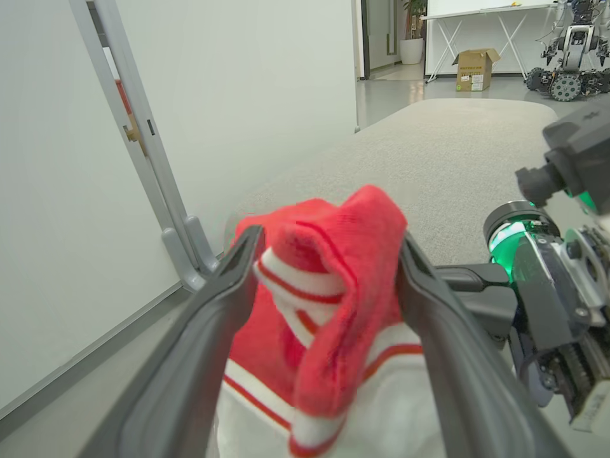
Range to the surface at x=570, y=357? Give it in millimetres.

Its depth is about 109 millimetres.

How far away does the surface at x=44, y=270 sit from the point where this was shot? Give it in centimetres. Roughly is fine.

Its depth is about 62 centimetres.

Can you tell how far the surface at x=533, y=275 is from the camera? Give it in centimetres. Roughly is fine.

Close to 13 centimetres.

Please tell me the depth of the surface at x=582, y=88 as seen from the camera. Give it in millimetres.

Roughly 2065 millimetres.

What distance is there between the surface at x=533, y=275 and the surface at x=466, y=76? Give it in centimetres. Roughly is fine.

It comes to 332 centimetres.

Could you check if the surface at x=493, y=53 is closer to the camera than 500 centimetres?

Yes.

